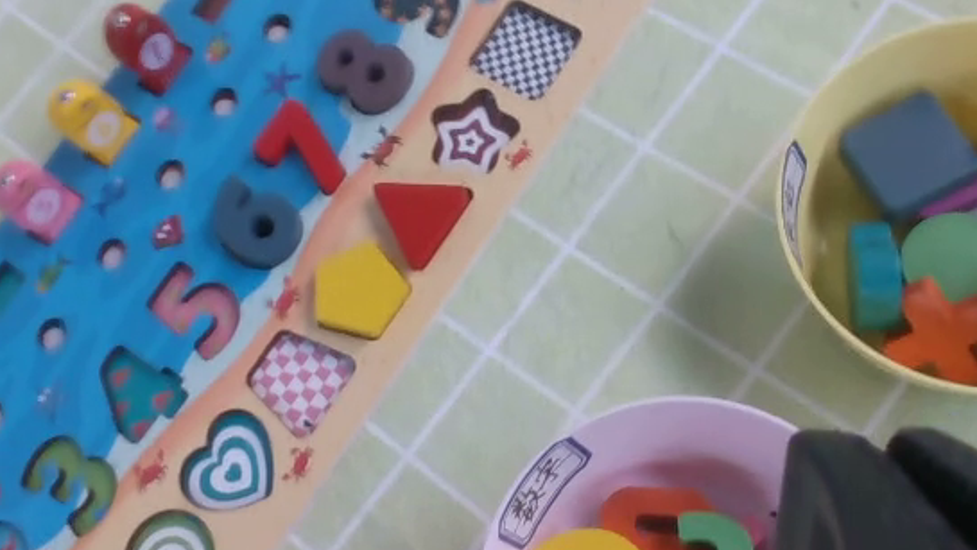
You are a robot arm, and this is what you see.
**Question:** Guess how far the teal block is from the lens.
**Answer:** Approx. 337mm.

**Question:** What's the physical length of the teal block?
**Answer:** Approx. 34mm.

